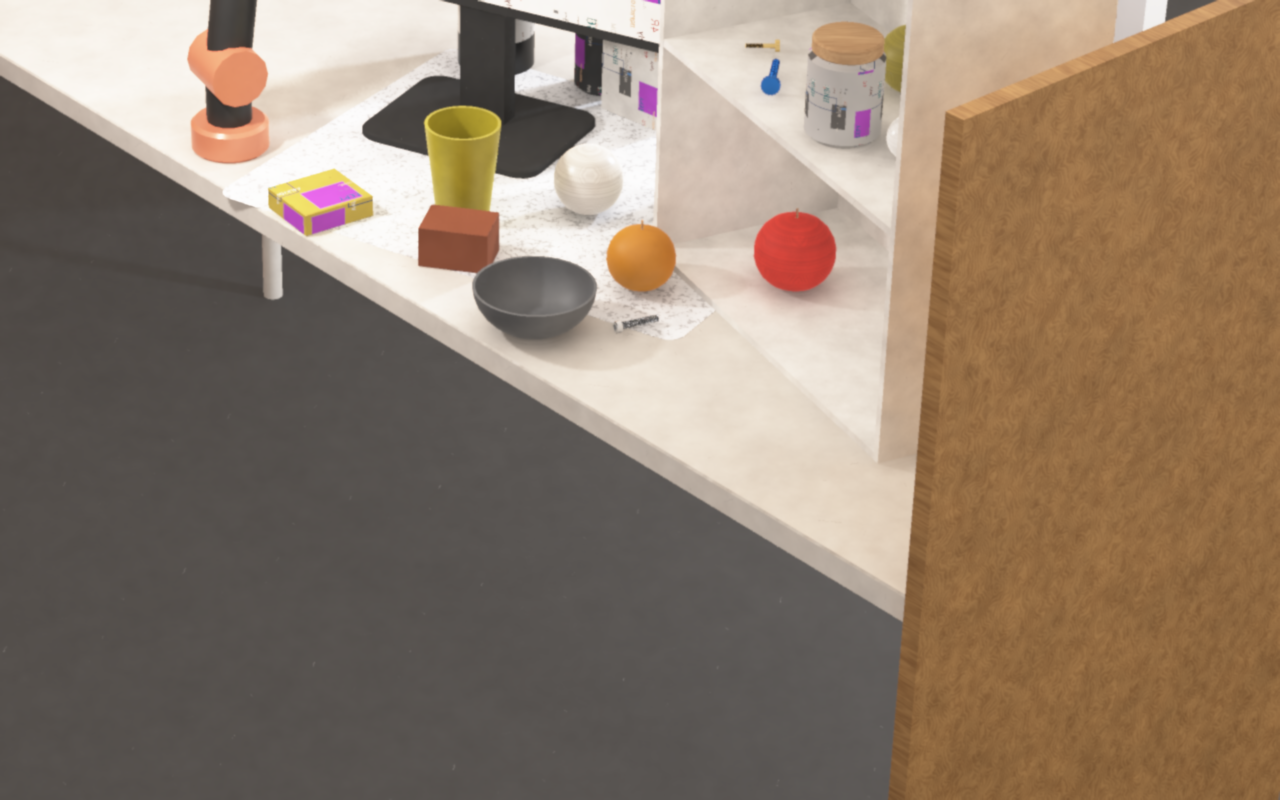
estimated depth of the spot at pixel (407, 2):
3.98 meters
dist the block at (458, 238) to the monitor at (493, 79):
0.32 meters
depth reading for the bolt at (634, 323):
3.33 meters
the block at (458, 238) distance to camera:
3.40 meters
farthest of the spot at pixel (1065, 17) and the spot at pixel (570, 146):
the spot at pixel (570, 146)
